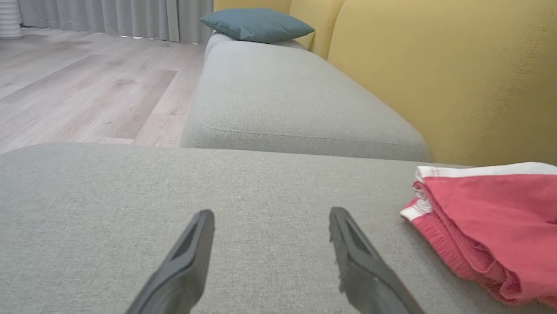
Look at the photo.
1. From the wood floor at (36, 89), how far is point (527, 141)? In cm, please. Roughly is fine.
About 207 cm
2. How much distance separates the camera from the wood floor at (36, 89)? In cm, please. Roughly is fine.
About 155 cm
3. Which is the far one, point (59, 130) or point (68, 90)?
Point (68, 90)
